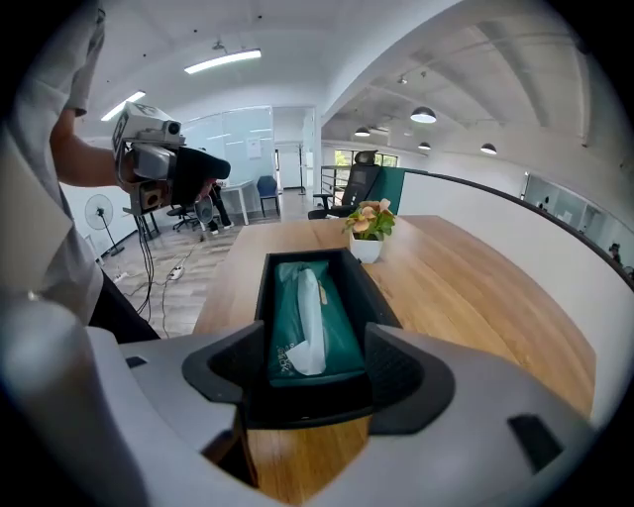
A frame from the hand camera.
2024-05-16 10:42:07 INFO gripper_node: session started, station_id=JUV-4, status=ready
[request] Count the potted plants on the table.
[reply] One potted plant.
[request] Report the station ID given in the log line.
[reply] The station ID is JUV-4.
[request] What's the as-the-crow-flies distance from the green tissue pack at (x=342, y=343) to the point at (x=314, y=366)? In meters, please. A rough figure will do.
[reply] Around 0.03 metres, point to point.
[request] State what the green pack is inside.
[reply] The green pack is inside a black open-topped box.
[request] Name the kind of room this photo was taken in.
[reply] An open-plan office.
